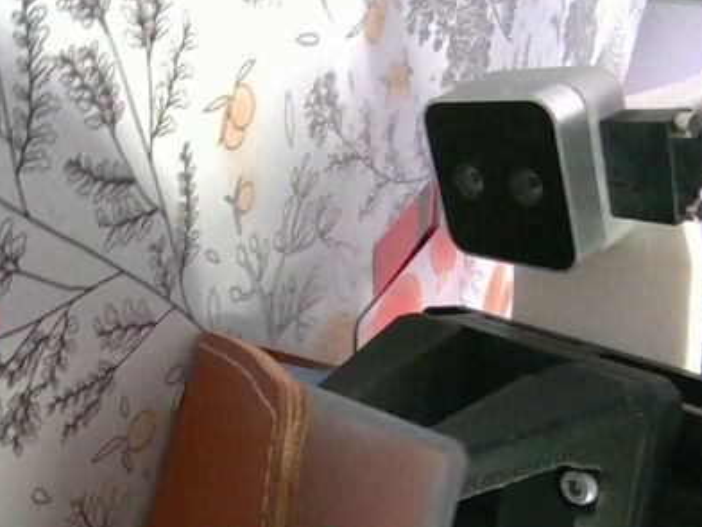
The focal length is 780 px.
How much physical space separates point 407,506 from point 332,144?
109 millimetres

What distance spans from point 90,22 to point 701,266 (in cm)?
13.8

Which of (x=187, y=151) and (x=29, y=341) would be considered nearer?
(x=29, y=341)

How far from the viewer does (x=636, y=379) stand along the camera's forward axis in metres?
0.162

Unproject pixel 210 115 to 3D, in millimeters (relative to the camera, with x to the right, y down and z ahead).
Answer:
(-28, -29, 151)

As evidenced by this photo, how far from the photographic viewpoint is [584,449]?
154 mm

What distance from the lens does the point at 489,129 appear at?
18.1cm

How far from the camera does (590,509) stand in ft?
0.529

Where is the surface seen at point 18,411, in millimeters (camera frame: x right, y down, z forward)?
(-54, 24, 120)

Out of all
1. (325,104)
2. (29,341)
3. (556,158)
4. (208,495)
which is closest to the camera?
(29,341)

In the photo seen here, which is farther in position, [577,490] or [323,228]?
[323,228]

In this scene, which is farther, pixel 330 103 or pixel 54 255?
pixel 330 103

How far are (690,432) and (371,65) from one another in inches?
4.74

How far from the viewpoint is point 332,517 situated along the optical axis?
12.1 centimetres

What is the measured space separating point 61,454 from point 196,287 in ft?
0.146

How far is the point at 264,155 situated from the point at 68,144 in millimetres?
62

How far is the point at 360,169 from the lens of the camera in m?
0.226

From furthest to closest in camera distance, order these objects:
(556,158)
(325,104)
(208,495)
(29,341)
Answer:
(325,104) > (556,158) > (208,495) > (29,341)

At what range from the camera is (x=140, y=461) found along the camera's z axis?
156 mm

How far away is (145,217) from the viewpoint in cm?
13.9

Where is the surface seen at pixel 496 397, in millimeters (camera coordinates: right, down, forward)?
(29, 27, 163)

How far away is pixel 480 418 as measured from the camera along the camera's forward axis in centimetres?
15.6

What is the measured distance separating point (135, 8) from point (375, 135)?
115 mm
